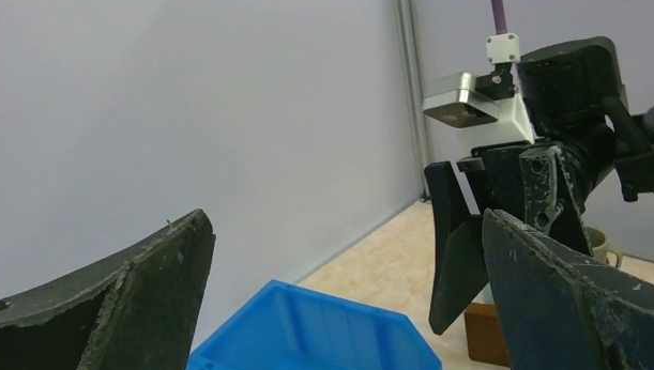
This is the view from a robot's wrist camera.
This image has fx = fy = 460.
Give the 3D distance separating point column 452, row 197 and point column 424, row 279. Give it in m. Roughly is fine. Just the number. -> 0.44
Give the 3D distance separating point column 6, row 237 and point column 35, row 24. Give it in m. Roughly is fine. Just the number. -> 0.25
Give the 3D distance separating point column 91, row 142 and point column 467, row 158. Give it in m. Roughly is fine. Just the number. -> 0.47
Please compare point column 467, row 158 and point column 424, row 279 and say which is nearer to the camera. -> point column 467, row 158
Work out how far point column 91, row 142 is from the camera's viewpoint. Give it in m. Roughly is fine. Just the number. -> 0.59
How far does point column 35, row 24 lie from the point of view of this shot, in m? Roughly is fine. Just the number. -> 0.53
